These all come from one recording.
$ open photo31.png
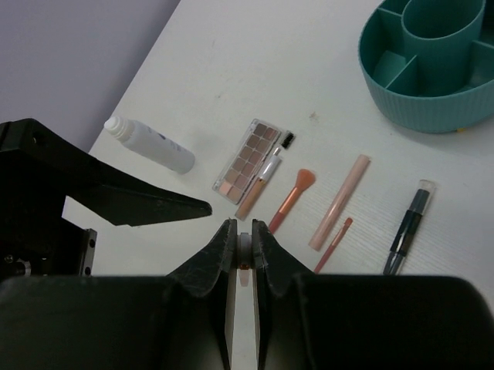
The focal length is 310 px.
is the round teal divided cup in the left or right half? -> Right.
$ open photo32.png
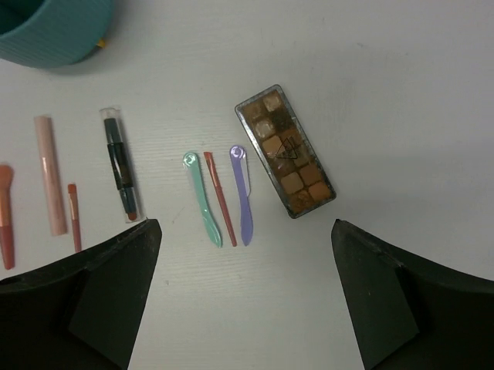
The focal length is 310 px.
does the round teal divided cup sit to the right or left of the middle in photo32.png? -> Left.
